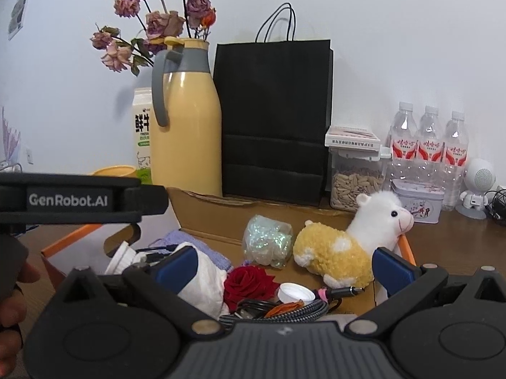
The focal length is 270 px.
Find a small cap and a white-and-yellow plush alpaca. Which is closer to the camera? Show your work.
Small cap: at (290, 291), depth ≈ 20.4 cm
White-and-yellow plush alpaca: at (340, 256), depth ≈ 25.5 cm
Compare the depths: 20.4 < 25.5
Answer: small cap
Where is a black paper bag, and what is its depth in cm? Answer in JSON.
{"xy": [274, 88], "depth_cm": 50.5}
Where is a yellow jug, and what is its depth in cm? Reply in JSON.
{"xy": [186, 113], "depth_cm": 41.2}
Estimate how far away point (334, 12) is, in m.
0.522
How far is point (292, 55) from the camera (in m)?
0.475
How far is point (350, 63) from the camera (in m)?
0.551
